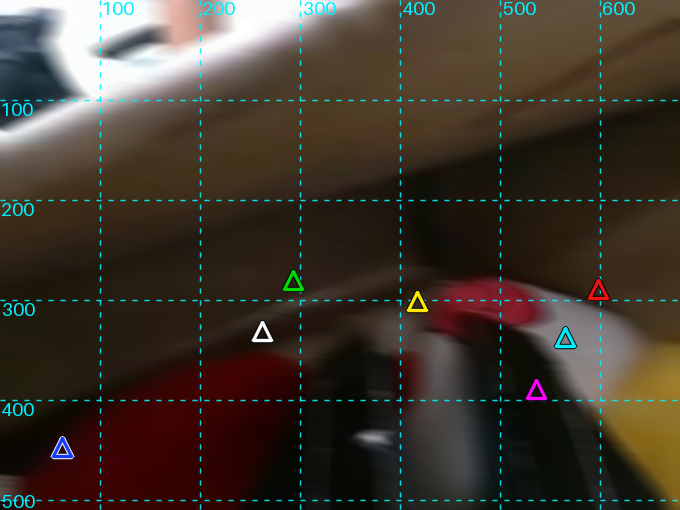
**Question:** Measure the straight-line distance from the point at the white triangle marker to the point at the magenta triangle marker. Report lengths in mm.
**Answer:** 68 millimeters.

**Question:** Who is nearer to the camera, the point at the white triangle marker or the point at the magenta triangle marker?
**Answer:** The point at the magenta triangle marker.

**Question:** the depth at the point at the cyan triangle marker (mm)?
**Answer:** 107 millimeters.

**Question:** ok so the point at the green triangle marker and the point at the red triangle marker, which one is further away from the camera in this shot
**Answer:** The point at the green triangle marker.

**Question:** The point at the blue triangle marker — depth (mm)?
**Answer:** 103 millimeters.

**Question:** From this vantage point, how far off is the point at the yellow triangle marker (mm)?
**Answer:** 113 millimeters.

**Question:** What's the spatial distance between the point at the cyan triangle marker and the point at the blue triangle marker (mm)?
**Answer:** 71 millimeters.

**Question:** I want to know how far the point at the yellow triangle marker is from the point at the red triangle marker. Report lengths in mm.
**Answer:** 29 millimeters.

